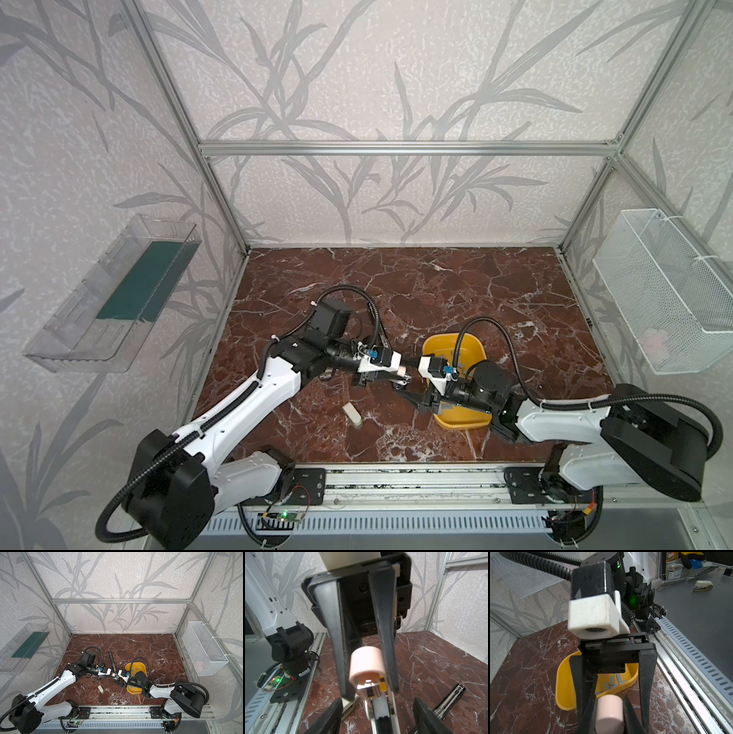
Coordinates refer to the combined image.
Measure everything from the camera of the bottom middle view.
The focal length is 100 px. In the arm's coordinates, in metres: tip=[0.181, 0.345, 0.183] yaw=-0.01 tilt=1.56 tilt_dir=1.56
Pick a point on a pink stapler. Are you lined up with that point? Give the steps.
Pink stapler: at (365, 662)
Going straight down, the gripper lands at: (375, 702)
Error right in the picture ≈ -0.009 m
Error up in the picture ≈ -0.016 m (measured in the arm's xy plane; from this camera angle, the point appears above the landing spot)
Picture right, in the arm's axes = (cos(yaw), sin(yaw)) = (cos(-0.01), sin(-0.01)) = (1.000, -0.010)
Picture up, in the arm's axes = (-sin(yaw), cos(yaw)) = (0.010, 1.000)
Move = error right × picture right + error up × picture up = -0.009 × (1.000, -0.010) + (-0.016) × (0.010, 1.000) = (-0.009, -0.016) m
Target = tip + move = (0.181, 0.345) + (-0.009, -0.016) = (0.172, 0.329) m
Length of the move = √((-0.009)² + (-0.016)²) = 0.018 m
Lined up (within 0.02 m)? 0.018 < 0.02, so yes
